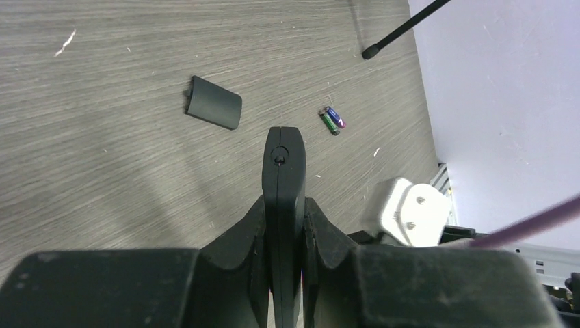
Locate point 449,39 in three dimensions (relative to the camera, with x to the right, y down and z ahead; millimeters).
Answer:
(352, -277, 649)

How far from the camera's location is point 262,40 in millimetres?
344

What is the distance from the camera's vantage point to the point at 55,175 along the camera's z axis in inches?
8.00

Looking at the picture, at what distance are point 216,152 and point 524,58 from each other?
648 mm

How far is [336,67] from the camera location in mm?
447

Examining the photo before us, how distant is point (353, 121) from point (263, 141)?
0.632 feet

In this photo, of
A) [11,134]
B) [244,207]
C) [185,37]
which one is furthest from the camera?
[244,207]

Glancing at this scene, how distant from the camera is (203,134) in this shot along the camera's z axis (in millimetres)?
285

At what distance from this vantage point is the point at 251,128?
327 millimetres

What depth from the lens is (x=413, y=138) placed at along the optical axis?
0.640 metres

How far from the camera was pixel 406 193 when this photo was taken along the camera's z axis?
18.8cm

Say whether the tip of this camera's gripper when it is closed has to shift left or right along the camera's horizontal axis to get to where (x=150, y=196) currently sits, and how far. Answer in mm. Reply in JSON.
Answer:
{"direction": "left", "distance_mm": 114}

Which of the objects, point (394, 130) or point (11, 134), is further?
point (394, 130)

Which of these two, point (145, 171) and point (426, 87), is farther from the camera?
point (426, 87)

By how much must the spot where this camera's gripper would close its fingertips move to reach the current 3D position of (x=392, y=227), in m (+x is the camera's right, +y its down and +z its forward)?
(0.066, 0.020, 0.030)

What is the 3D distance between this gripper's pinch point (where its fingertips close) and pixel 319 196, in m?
0.259

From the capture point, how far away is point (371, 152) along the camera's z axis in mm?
511

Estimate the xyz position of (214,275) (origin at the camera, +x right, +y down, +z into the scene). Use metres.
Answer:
(-0.011, 0.016, 0.042)

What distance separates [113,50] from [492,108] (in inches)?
28.48

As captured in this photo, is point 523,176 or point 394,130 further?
point 523,176

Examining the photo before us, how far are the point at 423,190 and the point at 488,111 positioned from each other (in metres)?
0.604

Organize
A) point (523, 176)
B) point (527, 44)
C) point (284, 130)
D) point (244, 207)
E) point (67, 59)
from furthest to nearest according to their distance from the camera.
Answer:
point (523, 176) → point (527, 44) → point (244, 207) → point (67, 59) → point (284, 130)

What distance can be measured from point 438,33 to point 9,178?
2.483ft

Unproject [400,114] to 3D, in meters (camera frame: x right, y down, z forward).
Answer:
(0.225, -0.102, 0.600)

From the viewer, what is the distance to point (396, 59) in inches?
23.50

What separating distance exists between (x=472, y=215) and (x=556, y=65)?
1.266 ft

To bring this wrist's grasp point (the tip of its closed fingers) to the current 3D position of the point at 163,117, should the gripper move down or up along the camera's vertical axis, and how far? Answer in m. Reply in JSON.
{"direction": "up", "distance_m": 0.060}
